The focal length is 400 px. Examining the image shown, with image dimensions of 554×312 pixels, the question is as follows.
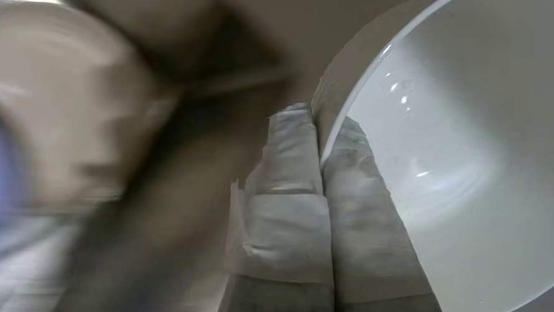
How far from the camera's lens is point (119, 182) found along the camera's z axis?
1.405 ft

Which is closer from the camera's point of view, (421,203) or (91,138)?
(421,203)

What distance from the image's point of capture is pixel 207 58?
43.5 cm

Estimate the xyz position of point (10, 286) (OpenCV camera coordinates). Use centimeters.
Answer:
(-25.5, 12.5, 38.6)

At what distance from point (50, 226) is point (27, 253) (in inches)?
1.23

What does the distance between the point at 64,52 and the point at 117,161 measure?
0.394 ft

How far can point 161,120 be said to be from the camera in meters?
0.443

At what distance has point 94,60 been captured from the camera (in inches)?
16.01

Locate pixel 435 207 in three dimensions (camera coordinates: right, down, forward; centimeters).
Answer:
(7.3, 2.4, 18.7)

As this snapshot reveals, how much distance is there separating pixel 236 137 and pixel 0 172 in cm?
23.1

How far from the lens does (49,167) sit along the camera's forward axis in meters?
0.397

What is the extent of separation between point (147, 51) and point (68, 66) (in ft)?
0.257

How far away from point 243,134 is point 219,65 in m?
0.080

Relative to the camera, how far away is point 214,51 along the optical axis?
435mm

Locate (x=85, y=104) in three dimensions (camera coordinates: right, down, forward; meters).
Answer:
(-0.196, -0.053, 0.410)

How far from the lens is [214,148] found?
0.451 m

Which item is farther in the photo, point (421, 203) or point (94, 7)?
point (94, 7)

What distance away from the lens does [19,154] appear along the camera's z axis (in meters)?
0.383

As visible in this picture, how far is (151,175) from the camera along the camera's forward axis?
1.445 ft

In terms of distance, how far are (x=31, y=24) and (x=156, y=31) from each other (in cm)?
11.3

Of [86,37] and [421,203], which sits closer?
[421,203]
